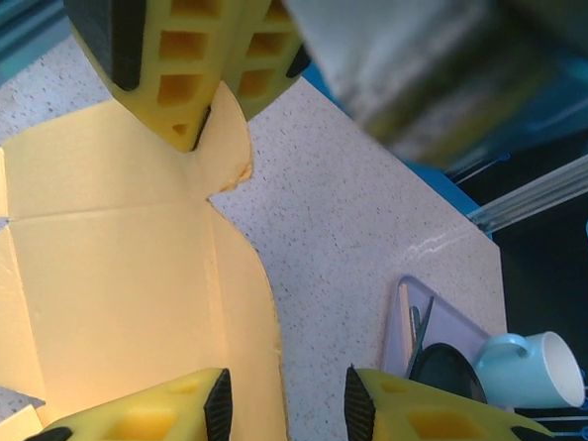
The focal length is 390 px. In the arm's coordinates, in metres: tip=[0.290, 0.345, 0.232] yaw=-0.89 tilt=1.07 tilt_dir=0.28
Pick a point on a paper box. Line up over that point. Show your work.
Paper box: at (116, 287)
Where the gripper would land: (94, 422)
Offset right in the picture ≈ -0.028 m (measured in the arm's xy plane; from this camera angle, the point appears right of the landing spot)
Offset up in the picture ≈ 0.045 m
Picture right, in the arm's axes = (cos(yaw), sin(yaw)) = (cos(-0.89), sin(-0.89)) = (0.629, -0.777)
Picture up, in the arm's axes = (-sin(yaw), cos(yaw)) = (0.777, 0.629)
Move = offset right · picture right + offset up · picture up = -0.028 · (0.629, -0.777) + 0.045 · (0.777, 0.629) = (0.017, 0.050) m
Target = tip + move = (0.290, 0.345) + (0.017, 0.050) = (0.307, 0.395) m
Distance to move = √(0.017² + 0.050²) = 0.053 m
Lined up to begin with (within 0.02 m)? 0.053 ≥ 0.02, so no
